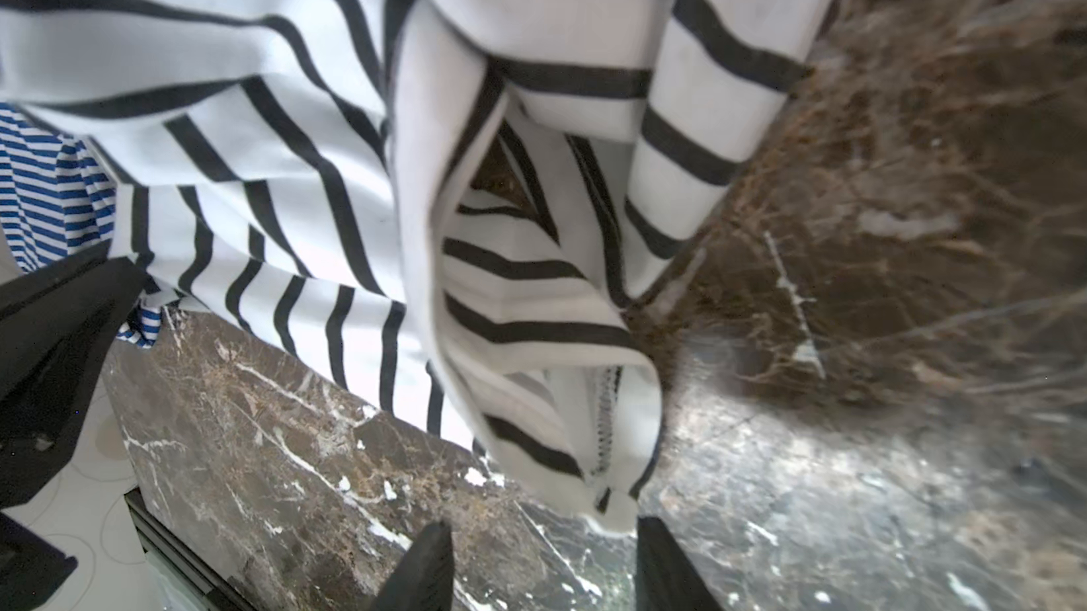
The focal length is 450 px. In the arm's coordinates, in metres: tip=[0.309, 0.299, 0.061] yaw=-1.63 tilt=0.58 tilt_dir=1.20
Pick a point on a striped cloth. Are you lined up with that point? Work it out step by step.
Striped cloth: at (52, 190)
Spot straight below the gripper: (622, 441)
Error right in the image ≈ -0.388 m
Error up in the image ≈ 0.051 m
Image right, in the arm's axes = (cos(yaw), sin(yaw)) = (cos(-1.63), sin(-1.63)) = (-0.059, -0.998)
Image up, in the arm's axes = (-sin(yaw), cos(yaw)) = (0.998, -0.059)
Move = error right × image right + error up × image up = -0.388 × (-0.059, -0.998) + 0.051 × (0.998, -0.059) = (0.074, 0.384) m
Goal = tip + move = (0.309, 0.299) + (0.074, 0.384) = (0.383, 0.683) m
Length of the move = √(0.074² + 0.384²) = 0.391 m
Lined up (within 0.02 m)? 0.391 ≥ 0.02, so no
